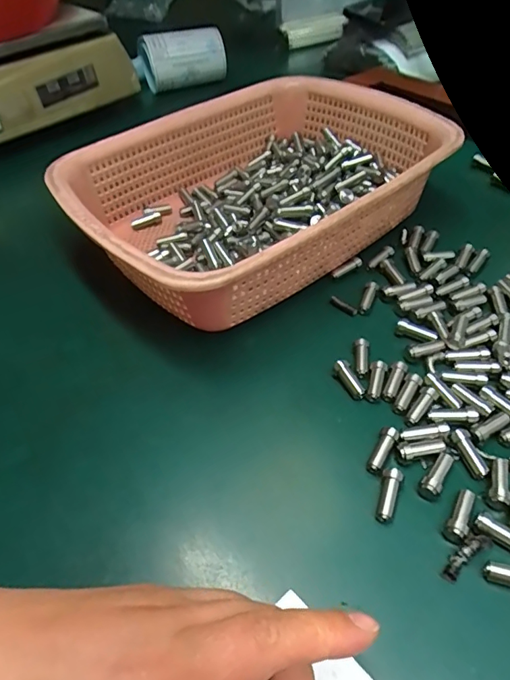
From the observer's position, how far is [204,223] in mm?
406

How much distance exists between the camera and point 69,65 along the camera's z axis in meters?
0.568

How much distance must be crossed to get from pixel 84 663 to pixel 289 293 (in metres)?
0.256

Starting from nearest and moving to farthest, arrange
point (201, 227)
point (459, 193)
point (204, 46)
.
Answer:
point (201, 227) → point (459, 193) → point (204, 46)

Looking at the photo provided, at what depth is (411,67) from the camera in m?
0.643

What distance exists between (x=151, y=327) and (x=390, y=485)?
0.197m

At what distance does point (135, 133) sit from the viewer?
41.7cm

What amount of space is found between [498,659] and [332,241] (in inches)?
9.97

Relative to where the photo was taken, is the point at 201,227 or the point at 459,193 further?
the point at 459,193

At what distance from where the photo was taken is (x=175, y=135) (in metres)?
0.431

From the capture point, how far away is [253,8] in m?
0.946

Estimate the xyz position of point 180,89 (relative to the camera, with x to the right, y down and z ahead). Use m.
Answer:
(-0.104, -0.350, 0.662)

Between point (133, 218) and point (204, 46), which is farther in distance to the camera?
point (204, 46)

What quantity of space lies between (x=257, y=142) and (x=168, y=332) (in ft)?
0.843

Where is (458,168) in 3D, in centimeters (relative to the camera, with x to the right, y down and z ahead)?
(20.4, -17.2, 47.6)

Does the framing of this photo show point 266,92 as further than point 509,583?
Yes

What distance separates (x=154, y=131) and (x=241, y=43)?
2.267ft

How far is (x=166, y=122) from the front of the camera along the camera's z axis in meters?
0.433

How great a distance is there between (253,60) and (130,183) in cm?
73.0

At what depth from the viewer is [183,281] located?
0.268 metres

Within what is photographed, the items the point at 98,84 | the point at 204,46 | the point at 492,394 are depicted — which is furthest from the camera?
the point at 204,46

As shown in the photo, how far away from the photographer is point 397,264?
379 mm

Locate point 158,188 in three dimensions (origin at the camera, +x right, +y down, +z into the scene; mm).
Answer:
(-91, -142, 446)
